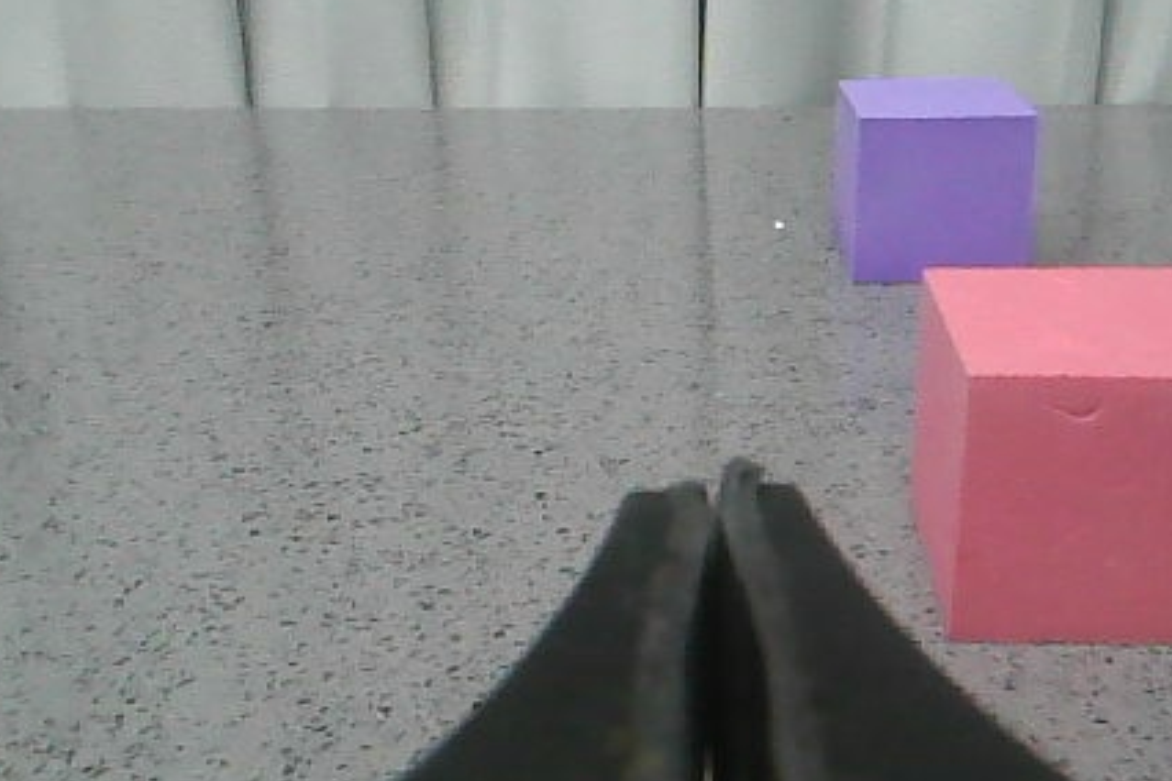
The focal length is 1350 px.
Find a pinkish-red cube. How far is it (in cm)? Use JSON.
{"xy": [1096, 408], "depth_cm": 25.7}
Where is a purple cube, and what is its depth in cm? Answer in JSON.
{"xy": [936, 152], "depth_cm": 45.1}
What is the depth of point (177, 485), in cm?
33.9
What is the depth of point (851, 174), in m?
0.47
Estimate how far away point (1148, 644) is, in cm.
27.5
